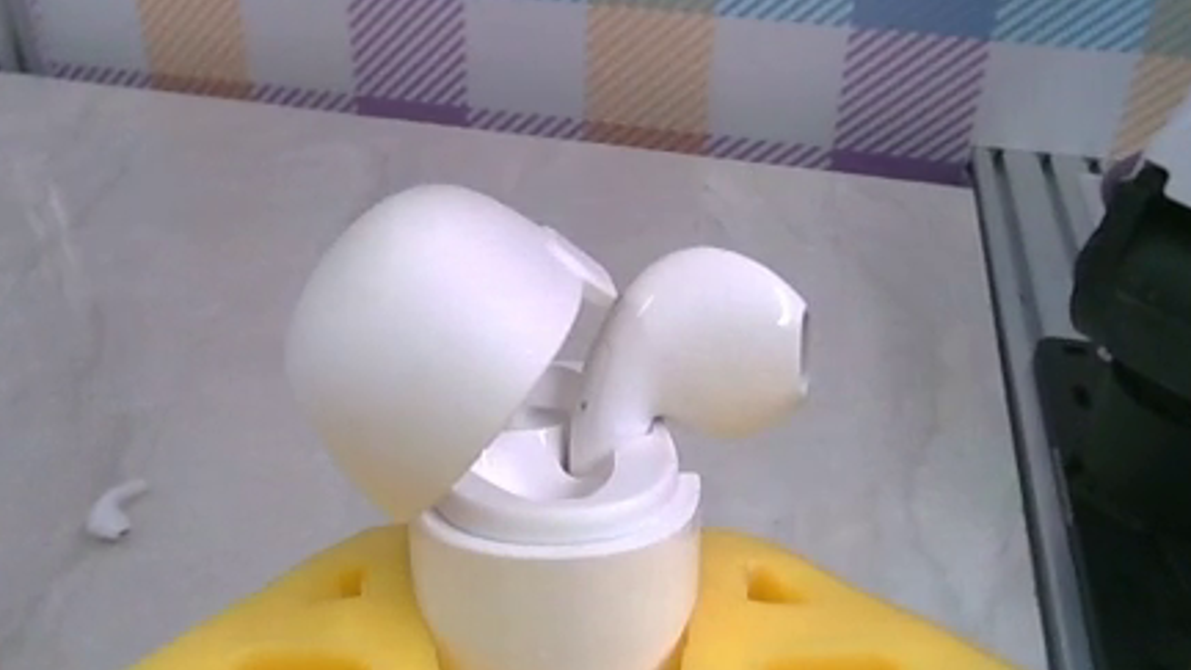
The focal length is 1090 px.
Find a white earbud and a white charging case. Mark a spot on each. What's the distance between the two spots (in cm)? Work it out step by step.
White earbud: at (707, 340), depth ≈ 7.6 cm
White charging case: at (547, 641), depth ≈ 6.7 cm
Gap in the image plane ≈ 2.1 cm
Depth gap = 7.6 − 6.7 = 0.9 cm
Distance = √(gap in the image plane² + depth gap²) = √(2.1² + 0.9²) = 2.3 cm
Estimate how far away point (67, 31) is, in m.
0.85
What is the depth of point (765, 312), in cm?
7.6
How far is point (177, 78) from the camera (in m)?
0.85
